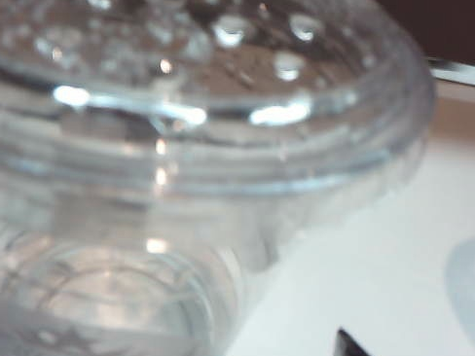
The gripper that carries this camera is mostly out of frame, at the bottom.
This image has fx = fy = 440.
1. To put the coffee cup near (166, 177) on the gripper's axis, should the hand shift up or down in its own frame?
It's down in the gripper's frame.
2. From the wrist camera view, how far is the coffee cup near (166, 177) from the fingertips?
My estimate: 135 millimetres.
